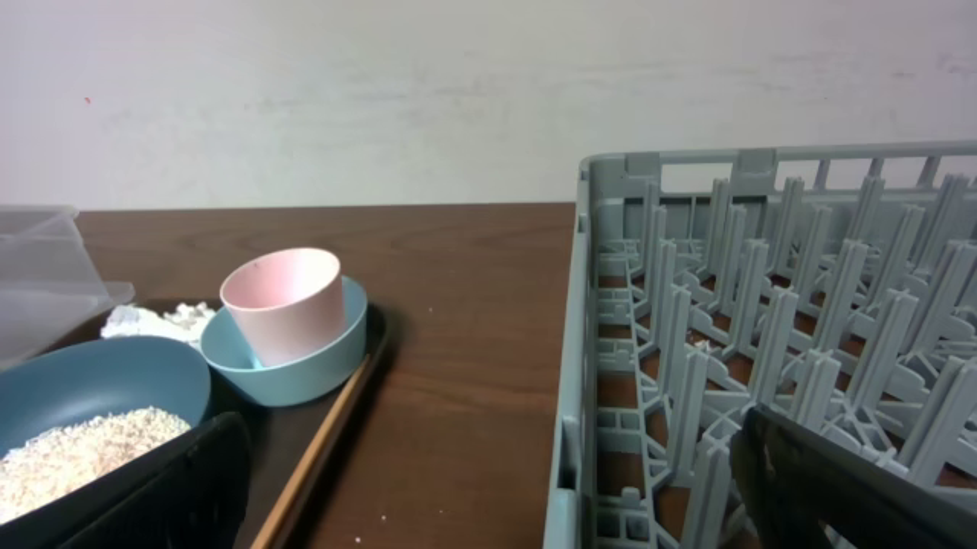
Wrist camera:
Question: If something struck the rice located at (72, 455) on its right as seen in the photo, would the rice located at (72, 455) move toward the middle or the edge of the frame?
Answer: the edge

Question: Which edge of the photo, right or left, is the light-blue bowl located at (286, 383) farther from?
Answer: right

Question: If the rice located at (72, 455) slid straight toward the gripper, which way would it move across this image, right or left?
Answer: right

